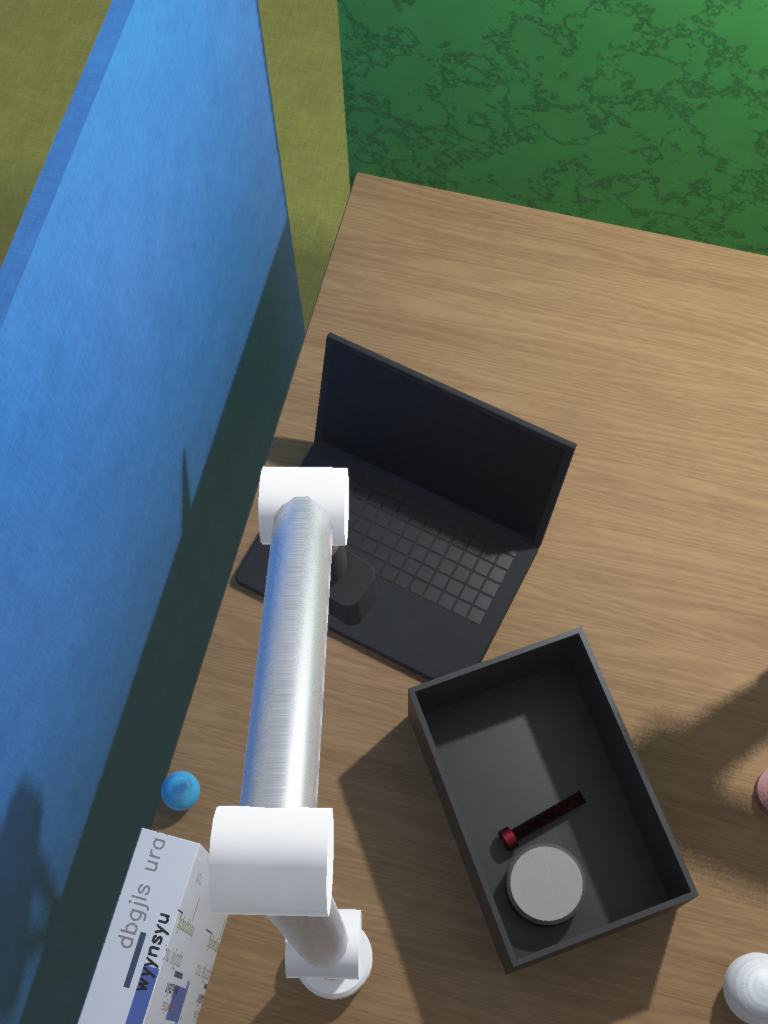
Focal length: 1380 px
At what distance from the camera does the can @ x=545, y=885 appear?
1.47 m
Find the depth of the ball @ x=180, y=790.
1.51 m
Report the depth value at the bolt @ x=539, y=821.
1.51 m
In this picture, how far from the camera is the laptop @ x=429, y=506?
1.66 m
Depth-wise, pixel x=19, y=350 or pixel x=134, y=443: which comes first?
pixel x=19, y=350
